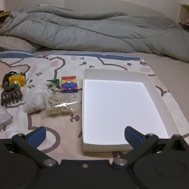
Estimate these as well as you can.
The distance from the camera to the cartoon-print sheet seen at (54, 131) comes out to 30 cm.
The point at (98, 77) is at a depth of 50 cm.
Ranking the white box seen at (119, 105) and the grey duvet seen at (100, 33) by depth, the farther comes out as the grey duvet.
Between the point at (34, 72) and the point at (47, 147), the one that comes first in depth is the point at (47, 147).
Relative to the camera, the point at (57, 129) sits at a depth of 31 cm.
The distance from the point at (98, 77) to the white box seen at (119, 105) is 16 cm.
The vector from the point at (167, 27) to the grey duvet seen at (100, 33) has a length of 80 cm.
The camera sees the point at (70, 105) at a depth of 38 cm.
